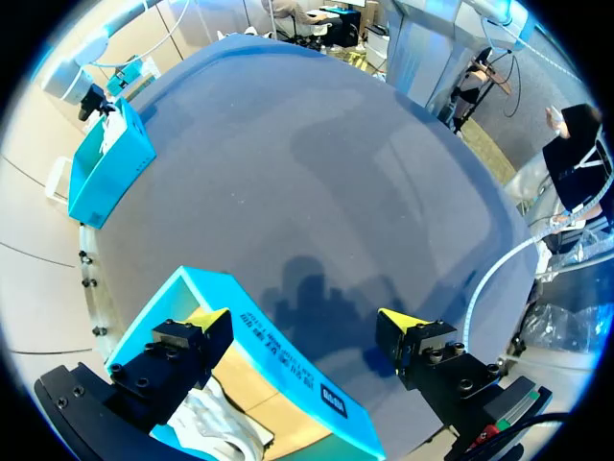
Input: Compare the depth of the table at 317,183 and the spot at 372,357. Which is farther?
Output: the table at 317,183
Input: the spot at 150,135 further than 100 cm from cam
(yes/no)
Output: no
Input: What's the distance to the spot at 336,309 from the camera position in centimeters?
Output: 31.4 cm
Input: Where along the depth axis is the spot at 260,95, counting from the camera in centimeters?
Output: 44.7 cm
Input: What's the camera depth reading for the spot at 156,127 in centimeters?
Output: 45.5 cm
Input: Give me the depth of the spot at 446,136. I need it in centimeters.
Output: 39.5 cm
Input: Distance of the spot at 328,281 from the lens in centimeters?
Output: 32.6 cm
